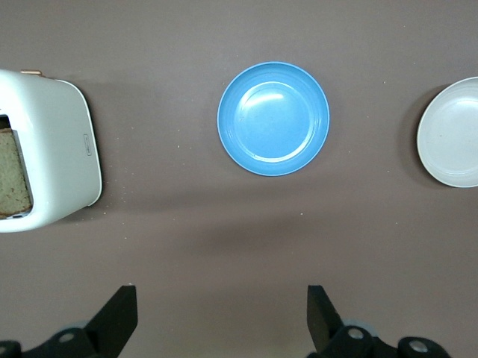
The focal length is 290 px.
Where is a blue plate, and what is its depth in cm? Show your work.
Position in the image: (272, 112)
Opposite edges: (273, 62), (273, 175)
Size in pixels = 175 − 62 = 113 px
True size ≈ 19.9 cm
Distance from the camera = focal length × true size / size in pixels = 290 × 19.9 / 113 = 51.1 cm
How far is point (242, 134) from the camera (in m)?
0.53
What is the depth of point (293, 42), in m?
0.51
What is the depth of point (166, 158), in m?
0.55
